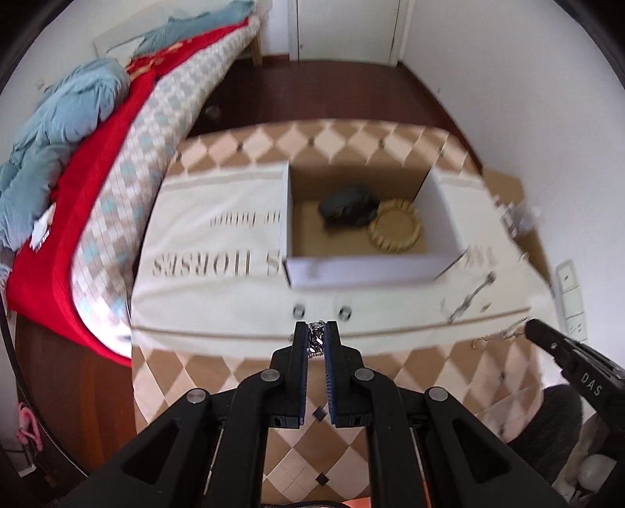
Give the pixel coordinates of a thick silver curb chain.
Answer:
(315, 339)

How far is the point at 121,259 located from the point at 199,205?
6.94 inches

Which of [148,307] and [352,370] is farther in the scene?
[148,307]

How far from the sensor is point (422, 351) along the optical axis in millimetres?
237

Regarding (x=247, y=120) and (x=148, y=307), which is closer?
(x=148, y=307)

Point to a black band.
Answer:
[349, 205]

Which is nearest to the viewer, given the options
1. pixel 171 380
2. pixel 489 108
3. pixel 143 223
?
pixel 171 380

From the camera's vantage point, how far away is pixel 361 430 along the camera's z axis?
20.5 centimetres

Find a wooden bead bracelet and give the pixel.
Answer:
(395, 229)

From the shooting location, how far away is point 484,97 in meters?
0.71

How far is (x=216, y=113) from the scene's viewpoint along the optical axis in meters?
1.09

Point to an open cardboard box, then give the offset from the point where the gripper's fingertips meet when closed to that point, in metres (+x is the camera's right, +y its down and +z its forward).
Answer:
(363, 270), offset (0.047, -0.030, 0.094)

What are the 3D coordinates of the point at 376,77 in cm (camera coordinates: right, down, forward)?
(46.8, -140.6, 134.9)

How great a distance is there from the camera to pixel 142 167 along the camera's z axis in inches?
13.99

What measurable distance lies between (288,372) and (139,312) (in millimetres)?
278

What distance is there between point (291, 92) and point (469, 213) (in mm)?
1405

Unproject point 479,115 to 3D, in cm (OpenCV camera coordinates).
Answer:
(82.1, -74.6, 79.9)

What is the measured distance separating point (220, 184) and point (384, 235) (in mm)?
245

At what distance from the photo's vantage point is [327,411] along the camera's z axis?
0.21m

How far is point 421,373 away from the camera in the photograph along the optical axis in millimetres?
228

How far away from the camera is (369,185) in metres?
0.28
